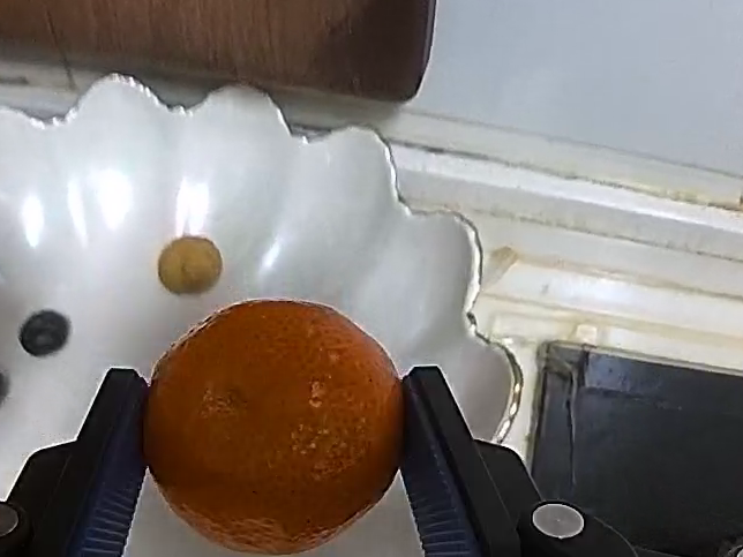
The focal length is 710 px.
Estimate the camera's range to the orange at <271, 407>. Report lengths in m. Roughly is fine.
The depth of the orange at <271, 407> is 0.10 metres.
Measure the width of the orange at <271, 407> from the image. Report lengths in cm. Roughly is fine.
To fit around the orange at <271, 407>, the fingers should spread 4 centimetres.
